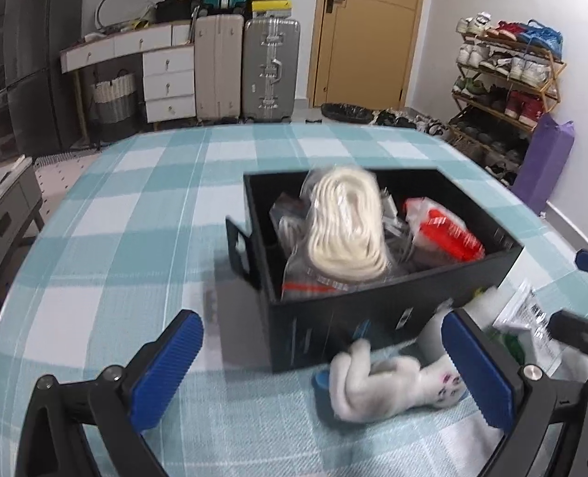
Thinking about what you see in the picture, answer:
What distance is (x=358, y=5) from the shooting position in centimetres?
166.8

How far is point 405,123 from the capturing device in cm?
173.8

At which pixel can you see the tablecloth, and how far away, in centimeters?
(140, 245), 24.4 centimeters

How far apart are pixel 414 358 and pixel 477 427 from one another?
69 mm

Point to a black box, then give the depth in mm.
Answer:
(325, 329), 139 mm

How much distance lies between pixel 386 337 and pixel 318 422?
0.225 ft

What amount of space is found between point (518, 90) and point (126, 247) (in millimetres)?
1698

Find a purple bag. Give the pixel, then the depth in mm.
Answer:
(544, 162), 896 mm

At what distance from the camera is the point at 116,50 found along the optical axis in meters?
1.23

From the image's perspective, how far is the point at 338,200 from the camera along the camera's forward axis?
178 millimetres

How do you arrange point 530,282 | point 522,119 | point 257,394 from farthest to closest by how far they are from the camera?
1. point 522,119
2. point 530,282
3. point 257,394

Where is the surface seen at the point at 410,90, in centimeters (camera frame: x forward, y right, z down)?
(221.8, 104.8, -137.5)

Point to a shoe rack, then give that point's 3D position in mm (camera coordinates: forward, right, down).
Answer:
[506,78], at (973, 1060, -816)

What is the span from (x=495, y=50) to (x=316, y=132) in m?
1.49

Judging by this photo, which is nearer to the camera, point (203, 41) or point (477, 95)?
point (477, 95)

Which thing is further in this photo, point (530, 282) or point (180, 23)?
point (180, 23)

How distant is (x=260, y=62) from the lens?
1.50 m

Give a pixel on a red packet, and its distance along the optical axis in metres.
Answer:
[441, 231], 0.154 metres

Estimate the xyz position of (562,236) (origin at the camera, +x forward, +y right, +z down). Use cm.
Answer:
(100.3, 140.0, 0.7)

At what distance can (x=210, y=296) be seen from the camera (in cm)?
20.7

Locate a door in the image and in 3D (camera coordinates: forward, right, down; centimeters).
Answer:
[367, 13], at (171.9, 54.3, -182.0)

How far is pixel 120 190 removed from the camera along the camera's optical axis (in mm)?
317

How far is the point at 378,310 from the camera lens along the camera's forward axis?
0.14 meters
